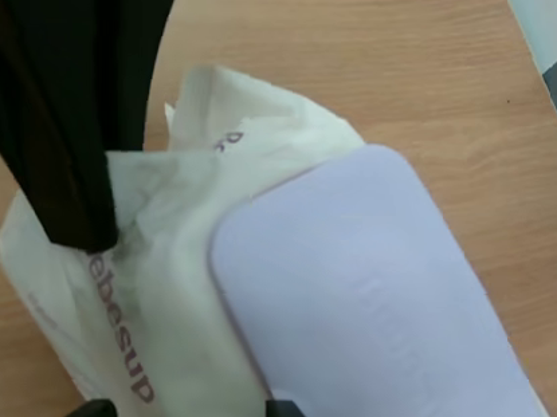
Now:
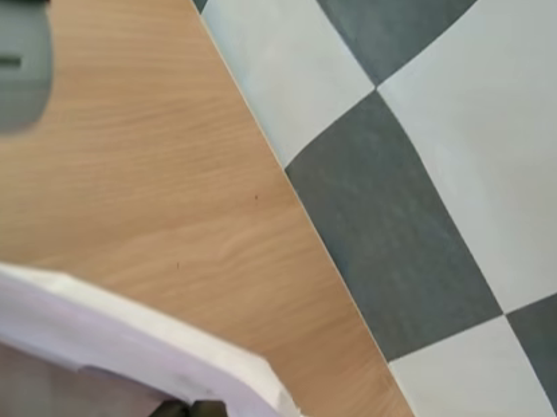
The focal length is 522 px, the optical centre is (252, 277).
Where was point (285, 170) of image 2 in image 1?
[543, 76]
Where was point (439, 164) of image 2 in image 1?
out of view
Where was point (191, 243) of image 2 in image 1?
[435, 139]
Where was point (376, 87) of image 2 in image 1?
out of view
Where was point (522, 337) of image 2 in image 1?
out of view
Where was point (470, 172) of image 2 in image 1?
out of view
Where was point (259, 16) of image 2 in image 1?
out of view
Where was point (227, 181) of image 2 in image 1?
[478, 79]
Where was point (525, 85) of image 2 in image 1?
out of view
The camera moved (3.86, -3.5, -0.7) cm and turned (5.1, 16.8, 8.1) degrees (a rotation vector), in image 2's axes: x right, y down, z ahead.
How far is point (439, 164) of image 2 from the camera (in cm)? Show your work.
Match in image 1: out of view, so can't triangulate
Estimated depth ≈ 30.0 cm
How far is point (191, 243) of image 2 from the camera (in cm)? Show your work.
Match in image 1: (435, 139)
Lens distortion: small
Corrected for the turn = (435, 139) rotated by (-5.1, -16.8, -8.1) degrees = (257, 181)
Shift in x = 257 − 191 = 66 px
Pixels from centre = 257 − 252 = 5 px
Depth = (focal length × move right − pixels from centre × move ahead) ÷ shift = (522 × 3.86 − 5 × (-0.7)) ÷ 66 = (2014.92 − (-3.5)) ÷ 66 = 2018.42 ÷ 66 = 30.6 cm
